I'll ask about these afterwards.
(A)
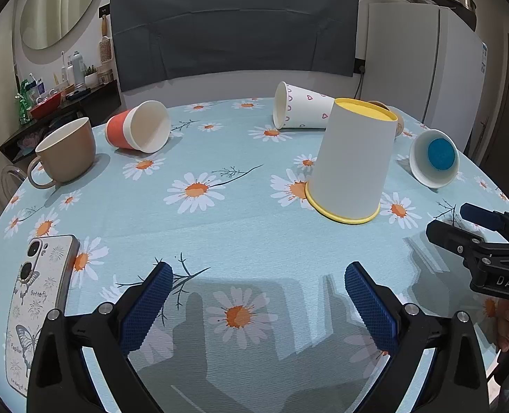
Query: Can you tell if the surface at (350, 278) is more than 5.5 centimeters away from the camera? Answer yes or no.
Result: yes
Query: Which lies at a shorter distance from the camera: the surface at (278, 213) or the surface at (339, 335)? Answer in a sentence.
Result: It looks like the surface at (339, 335) is nearer.
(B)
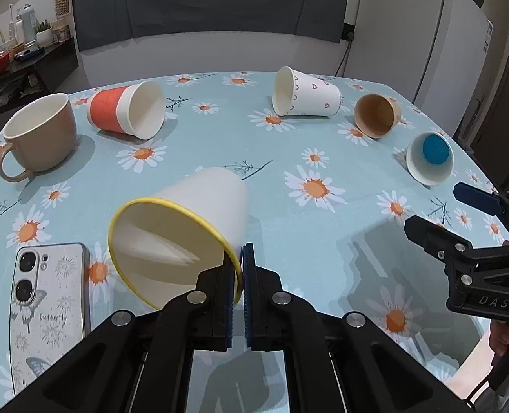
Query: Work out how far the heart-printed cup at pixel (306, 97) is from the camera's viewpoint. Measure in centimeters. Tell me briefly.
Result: 30.1 centimeters from the camera.
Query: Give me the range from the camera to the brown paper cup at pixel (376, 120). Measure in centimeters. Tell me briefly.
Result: 35.9 centimeters from the camera.
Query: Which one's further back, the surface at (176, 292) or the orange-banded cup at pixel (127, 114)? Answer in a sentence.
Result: The more distant is the orange-banded cup at pixel (127, 114).
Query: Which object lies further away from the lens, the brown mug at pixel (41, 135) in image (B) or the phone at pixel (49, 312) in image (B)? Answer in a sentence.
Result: My answer is the brown mug.
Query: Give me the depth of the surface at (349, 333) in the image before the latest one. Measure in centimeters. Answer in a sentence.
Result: The depth is 10.5 centimeters.
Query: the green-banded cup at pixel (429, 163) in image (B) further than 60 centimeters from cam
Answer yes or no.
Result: no
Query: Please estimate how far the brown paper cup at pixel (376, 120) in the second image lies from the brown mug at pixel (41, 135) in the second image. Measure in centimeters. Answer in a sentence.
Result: I get 48.1 centimeters.
